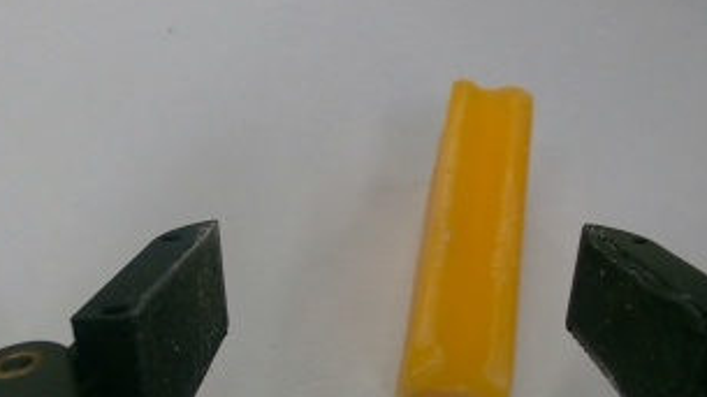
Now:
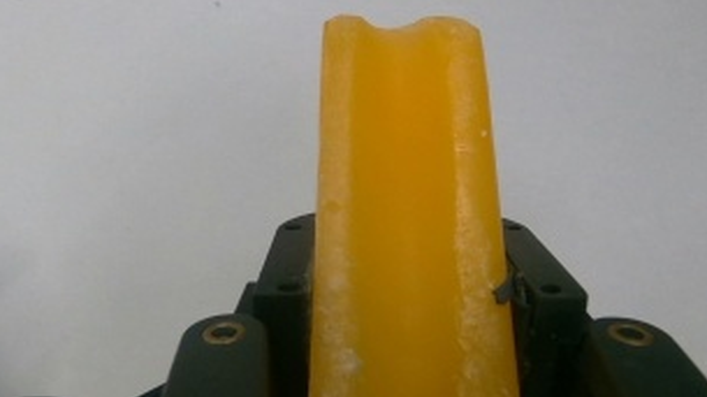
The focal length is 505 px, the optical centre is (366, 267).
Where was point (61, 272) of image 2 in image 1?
[19, 281]
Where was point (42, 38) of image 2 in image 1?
[11, 69]
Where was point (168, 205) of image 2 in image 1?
[120, 215]
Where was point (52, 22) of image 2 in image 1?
[20, 55]
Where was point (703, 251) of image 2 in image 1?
hidden
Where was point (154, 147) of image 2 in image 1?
[109, 163]
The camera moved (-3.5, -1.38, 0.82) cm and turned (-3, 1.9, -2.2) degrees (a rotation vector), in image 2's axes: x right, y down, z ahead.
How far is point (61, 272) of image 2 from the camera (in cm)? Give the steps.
Same point in image 1: (19, 281)
Lens distortion: small
Corrected for the turn = (19, 281) rotated by (3, -1.9, 2.2) degrees = (-6, 241)
Parallax in x = -6 − 61 = -67 px
Pixels from centre = -6 − 366 = -372 px
Depth = (focal length × move right − pixels from centre × move ahead) / parallax = (505 × (-3.5) − (-372) × 0.82) / (-67) = (-1767.5 − (-305.04)) / (-67) = -1462.46 / (-67) = 21.8 cm
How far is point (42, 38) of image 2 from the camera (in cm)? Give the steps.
Same point in image 1: (11, 69)
Lens distortion: small
Corrected for the turn = (11, 69) rotated by (3, -1.9, 2.2) degrees = (-15, 18)
Parallax in x = -15 − 42 = -57 px
Pixels from centre = -15 − 366 = -381 px
Depth = (focal length × move right − pixels from centre × move ahead) / parallax = (505 × (-3.5) − (-381) × 0.82) / (-57) = (-1767.5 − (-312.42)) / (-57) = -1455.08 / (-57) = 25.5 cm
